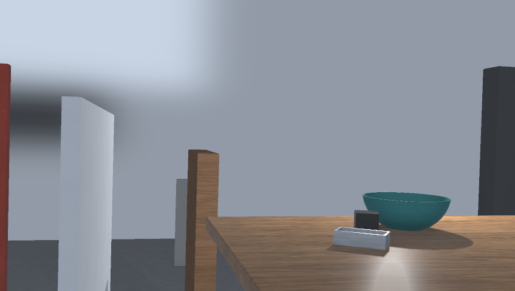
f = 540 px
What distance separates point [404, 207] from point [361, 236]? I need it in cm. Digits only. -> 18.3
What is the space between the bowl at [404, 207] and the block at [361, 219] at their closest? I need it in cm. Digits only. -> 2.2
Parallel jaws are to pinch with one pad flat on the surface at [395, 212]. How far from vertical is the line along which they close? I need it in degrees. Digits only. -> 64
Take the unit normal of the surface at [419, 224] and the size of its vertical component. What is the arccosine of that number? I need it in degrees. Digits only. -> 43
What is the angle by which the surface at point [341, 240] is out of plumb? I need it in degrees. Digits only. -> 0
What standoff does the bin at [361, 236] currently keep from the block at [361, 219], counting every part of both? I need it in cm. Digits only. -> 5.8
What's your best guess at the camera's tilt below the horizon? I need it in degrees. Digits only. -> 1
